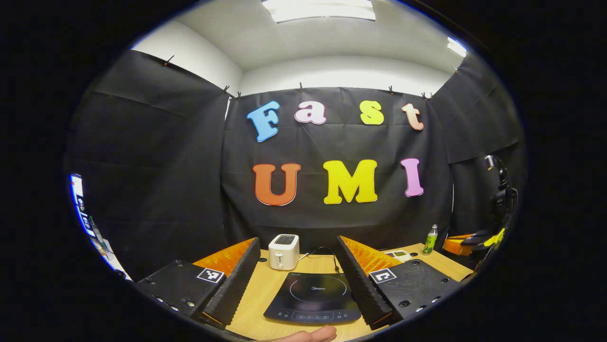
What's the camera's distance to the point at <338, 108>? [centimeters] 95.3
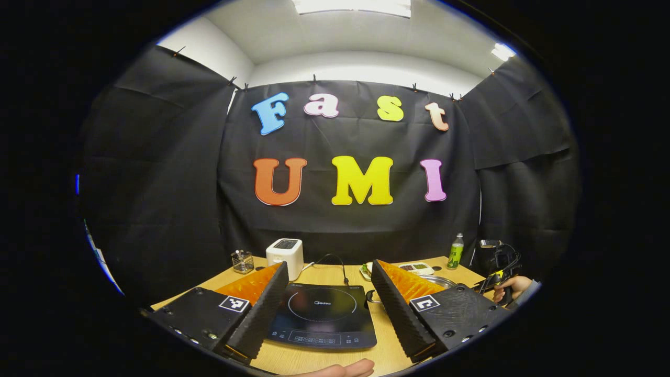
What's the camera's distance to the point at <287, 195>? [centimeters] 87.2
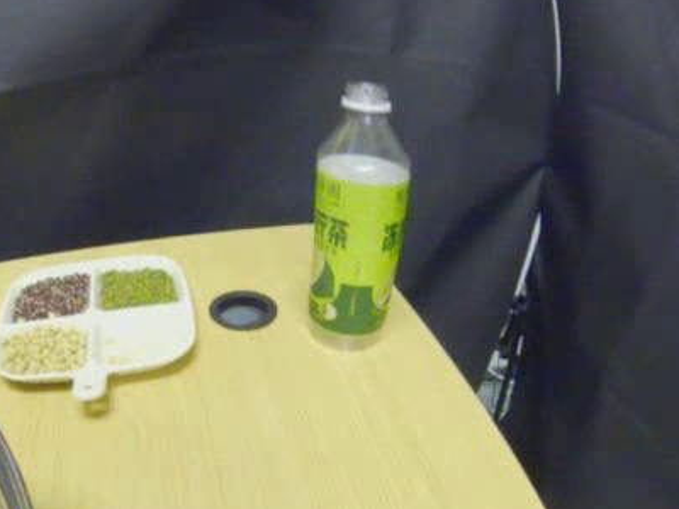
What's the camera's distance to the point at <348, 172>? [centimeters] 35.1
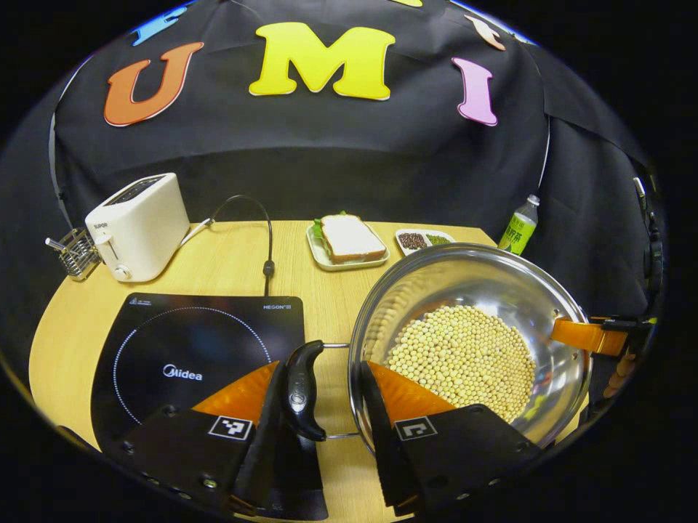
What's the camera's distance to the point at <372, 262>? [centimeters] 39.8
